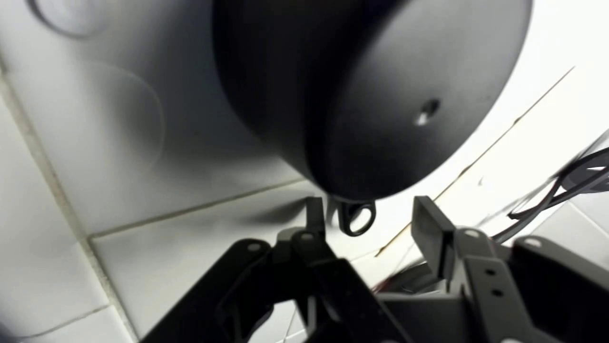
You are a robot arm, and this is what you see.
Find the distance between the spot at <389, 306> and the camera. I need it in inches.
3.6 in

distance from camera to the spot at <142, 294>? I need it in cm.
15.9 cm

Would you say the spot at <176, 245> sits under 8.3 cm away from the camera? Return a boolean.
false

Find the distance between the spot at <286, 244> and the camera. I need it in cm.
12.7 cm

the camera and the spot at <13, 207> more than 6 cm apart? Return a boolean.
true

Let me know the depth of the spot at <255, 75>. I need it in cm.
8.4 cm

